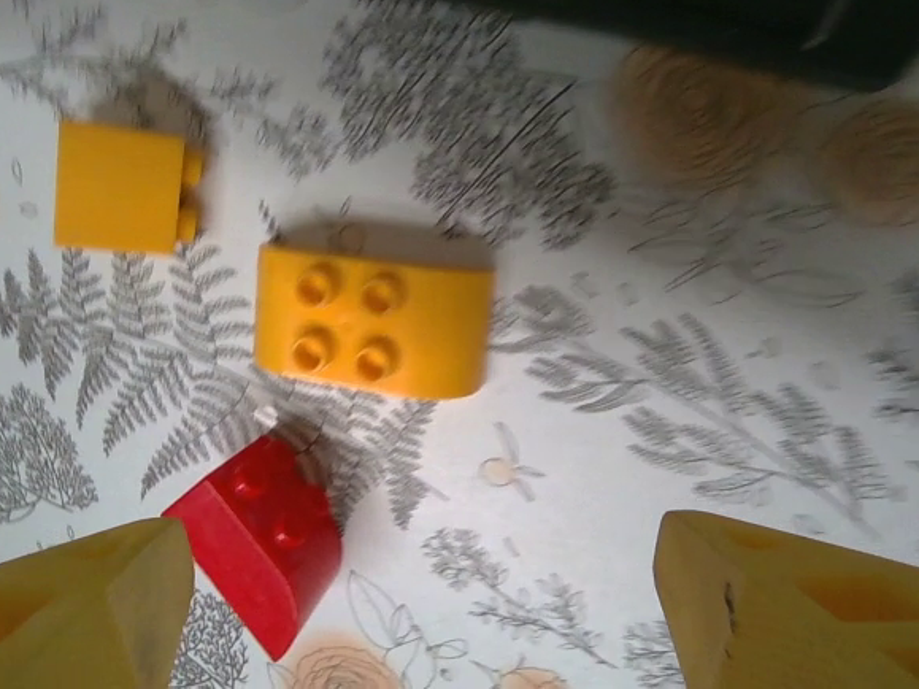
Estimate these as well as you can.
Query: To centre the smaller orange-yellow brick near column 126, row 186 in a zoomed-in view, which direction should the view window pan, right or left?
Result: left
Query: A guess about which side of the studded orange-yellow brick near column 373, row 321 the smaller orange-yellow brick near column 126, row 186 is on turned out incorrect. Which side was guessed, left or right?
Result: right
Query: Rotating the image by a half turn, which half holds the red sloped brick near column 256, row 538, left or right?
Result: right
